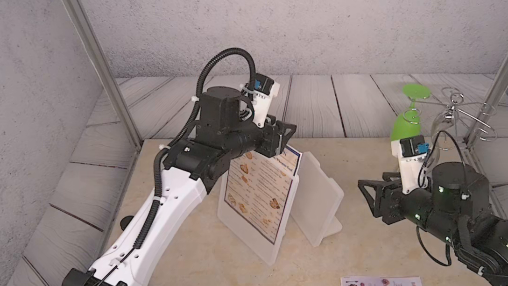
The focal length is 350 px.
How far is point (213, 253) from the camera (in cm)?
96.2
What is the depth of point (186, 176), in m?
0.515
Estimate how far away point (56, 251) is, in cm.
83.8
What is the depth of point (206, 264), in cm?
95.0
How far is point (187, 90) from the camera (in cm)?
112.0
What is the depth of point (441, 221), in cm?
52.2
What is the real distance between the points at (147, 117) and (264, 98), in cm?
69.1
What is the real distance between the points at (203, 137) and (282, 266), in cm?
49.7
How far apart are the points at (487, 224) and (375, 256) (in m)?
0.480
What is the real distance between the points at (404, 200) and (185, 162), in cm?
35.5
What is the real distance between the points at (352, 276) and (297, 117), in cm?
54.9
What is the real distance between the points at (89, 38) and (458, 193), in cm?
97.9
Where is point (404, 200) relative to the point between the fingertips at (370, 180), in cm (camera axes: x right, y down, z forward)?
3.2, 2.9, -10.0
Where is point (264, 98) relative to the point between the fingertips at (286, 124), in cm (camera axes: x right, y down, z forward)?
-4.1, -3.5, -9.7
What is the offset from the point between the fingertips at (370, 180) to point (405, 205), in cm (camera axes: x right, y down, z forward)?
3.2, 3.7, -10.0
